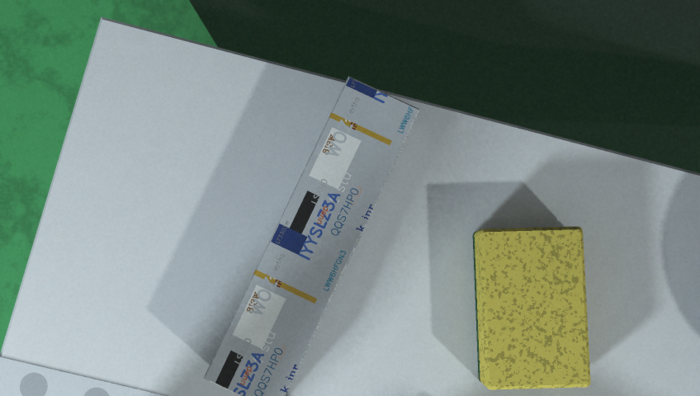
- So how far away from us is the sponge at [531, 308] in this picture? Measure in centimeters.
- around 46.8 cm
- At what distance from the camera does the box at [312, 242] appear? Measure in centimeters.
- around 46.4 cm
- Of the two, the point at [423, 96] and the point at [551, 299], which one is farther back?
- the point at [423, 96]
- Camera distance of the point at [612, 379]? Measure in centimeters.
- around 49.5 cm
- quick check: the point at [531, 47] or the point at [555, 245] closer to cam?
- the point at [555, 245]
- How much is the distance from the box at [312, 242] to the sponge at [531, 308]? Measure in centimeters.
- around 13.2 cm
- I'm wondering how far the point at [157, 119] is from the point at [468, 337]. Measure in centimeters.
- around 23.7 cm
